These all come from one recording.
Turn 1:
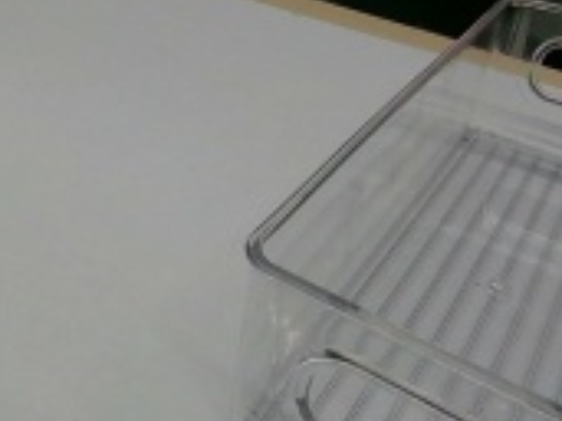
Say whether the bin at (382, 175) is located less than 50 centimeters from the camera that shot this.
yes
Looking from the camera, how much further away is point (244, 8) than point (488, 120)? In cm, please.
11.8 centimeters
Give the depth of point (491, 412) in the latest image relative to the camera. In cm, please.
15.3 centimeters
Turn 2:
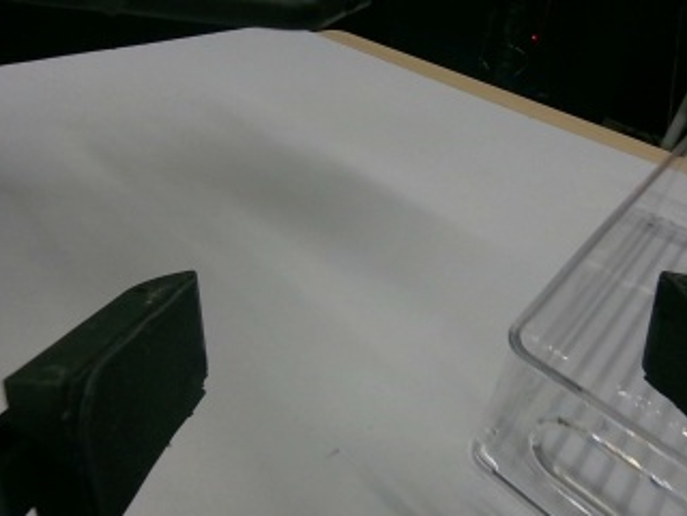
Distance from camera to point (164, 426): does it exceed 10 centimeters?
no
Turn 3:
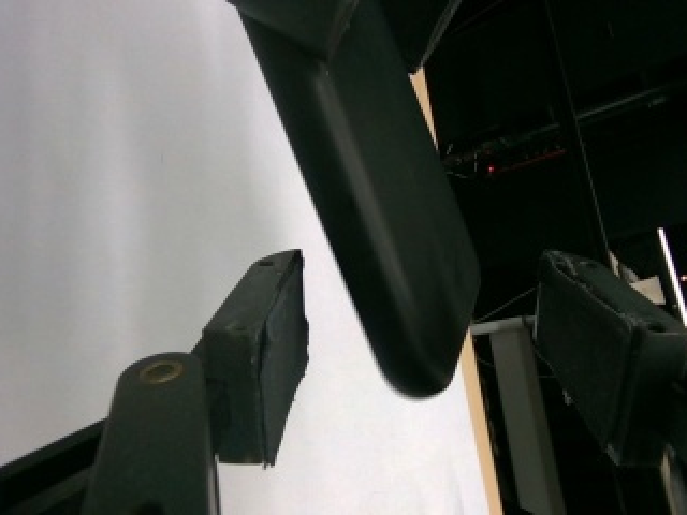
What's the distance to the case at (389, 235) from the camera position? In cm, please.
8.2 centimeters
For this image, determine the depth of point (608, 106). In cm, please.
172.1 centimeters
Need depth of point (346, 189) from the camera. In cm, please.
7.9 centimeters
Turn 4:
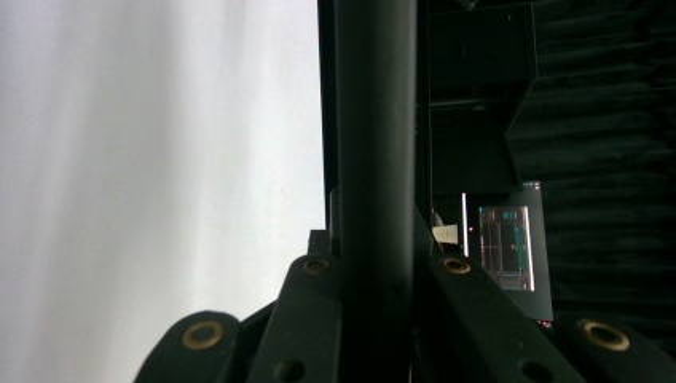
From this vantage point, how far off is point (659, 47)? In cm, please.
187.7 centimeters
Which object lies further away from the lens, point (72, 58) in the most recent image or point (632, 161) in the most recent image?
point (632, 161) in the most recent image
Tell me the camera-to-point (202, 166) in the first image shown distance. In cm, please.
33.2 centimeters
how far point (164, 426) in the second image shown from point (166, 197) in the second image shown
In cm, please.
27.7 centimeters
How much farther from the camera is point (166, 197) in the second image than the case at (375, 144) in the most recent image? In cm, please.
26.9 centimeters
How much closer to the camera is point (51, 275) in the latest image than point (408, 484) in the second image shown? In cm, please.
5.7 centimeters
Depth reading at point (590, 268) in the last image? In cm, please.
180.7 centimeters
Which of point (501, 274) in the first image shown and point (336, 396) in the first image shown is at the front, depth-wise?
point (336, 396) in the first image shown
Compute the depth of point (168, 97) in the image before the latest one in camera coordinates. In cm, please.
21.9 centimeters
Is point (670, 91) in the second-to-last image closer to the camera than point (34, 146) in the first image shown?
no
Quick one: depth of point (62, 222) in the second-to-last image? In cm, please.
16.8 centimeters
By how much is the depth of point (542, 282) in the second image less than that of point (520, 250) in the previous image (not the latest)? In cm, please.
137.1 centimeters
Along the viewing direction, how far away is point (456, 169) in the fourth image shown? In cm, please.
167.3 centimeters
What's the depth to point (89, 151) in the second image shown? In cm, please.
36.9 centimeters
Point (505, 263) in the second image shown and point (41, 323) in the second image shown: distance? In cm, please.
25.5 centimeters
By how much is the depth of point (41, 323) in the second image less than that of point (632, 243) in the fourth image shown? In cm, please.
154.7 centimeters
